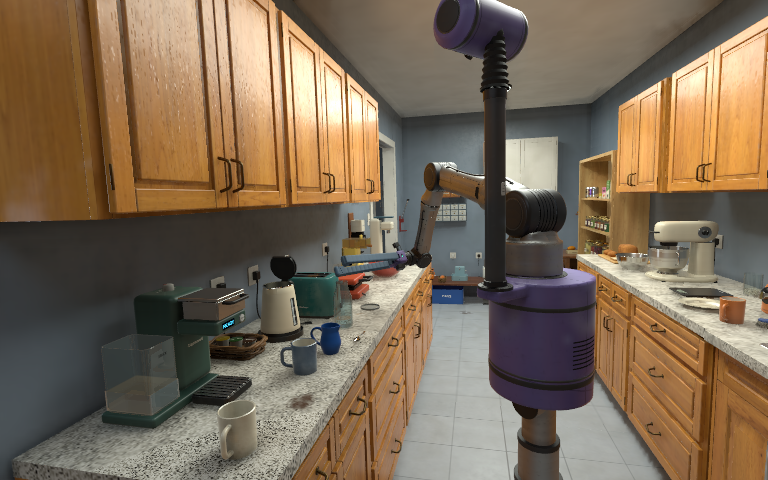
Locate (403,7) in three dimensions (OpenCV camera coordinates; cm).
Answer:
(11.6, -138.8, 236.2)

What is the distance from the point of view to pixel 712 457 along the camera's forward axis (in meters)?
1.554

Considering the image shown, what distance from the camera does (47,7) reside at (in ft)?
2.353

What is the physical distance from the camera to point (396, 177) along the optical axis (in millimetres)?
5239

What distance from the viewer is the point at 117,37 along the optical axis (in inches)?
30.12

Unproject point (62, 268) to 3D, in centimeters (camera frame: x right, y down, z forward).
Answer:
(-79.4, 7.0, 97.7)

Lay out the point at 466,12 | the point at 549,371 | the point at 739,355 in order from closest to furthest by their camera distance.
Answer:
1. the point at 466,12
2. the point at 549,371
3. the point at 739,355

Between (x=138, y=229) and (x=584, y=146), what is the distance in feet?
17.472

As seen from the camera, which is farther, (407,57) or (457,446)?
(407,57)

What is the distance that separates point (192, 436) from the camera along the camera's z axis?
0.932 meters

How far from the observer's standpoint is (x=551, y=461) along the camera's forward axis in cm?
115.7

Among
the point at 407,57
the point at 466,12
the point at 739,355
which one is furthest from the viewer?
the point at 407,57

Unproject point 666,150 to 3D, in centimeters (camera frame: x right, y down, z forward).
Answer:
(180.5, -57.2, 252.8)

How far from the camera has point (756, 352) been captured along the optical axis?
1303 millimetres

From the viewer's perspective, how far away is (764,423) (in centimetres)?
127.2

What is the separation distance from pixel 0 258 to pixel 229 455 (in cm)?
64.8

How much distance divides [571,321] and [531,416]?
0.323 meters

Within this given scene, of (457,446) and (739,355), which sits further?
(457,446)

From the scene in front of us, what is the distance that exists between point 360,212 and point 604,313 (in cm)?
206.6

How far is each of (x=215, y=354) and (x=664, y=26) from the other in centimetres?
345.2

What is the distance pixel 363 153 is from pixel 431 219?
92.1 centimetres

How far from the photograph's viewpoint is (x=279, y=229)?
81.54 inches

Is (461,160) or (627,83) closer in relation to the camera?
(627,83)
